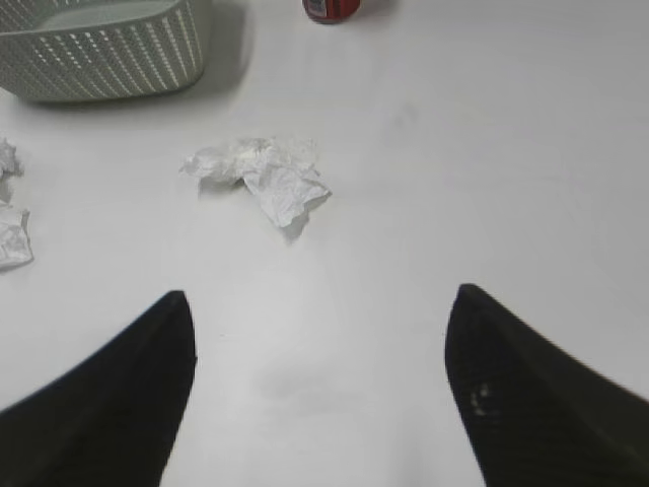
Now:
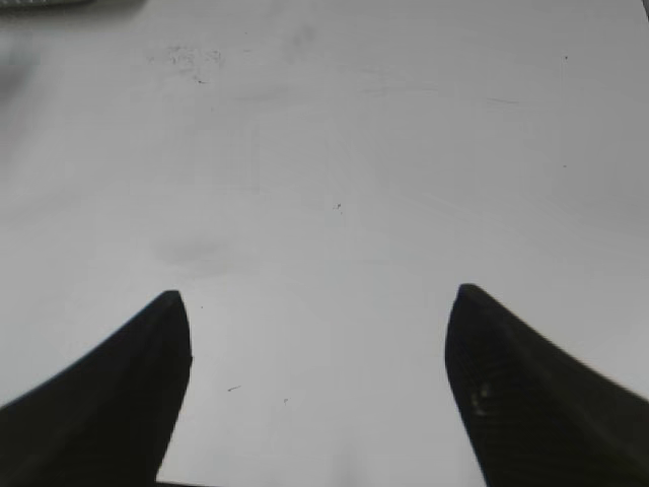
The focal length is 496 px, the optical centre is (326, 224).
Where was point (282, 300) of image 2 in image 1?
[381, 455]
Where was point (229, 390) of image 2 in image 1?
out of view
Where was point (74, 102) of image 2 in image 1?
[171, 206]
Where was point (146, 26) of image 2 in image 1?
[241, 114]
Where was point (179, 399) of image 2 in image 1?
on the gripper
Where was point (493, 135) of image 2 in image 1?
[633, 247]
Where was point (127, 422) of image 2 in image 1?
on the gripper
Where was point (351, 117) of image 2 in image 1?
[459, 221]
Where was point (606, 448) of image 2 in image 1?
on the gripper
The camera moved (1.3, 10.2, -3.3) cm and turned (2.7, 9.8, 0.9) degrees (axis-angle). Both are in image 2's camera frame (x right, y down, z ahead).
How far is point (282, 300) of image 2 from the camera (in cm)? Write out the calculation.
Match in image 1: (381, 455)
Lens distortion: small
Without the rotation = (381, 455) rotated by (-2.7, -9.8, -0.9) degrees = (300, 483)
Disparity in y = 483 - 300 = 183 px
Pixels from centre = 483 - 224 = 259 px
Depth = (focal length · move down - pixels from centre · move ahead) / disparity = (496 · 10.2 - 259 · (-3.3)) / 183 = (5059.2 - (-854.7)) / 183 = 5913.9 / 183 = 32.3 cm
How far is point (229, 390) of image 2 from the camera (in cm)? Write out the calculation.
Match in image 1: out of view, so can't triangulate
Estimated depth ≈ 29.6 cm
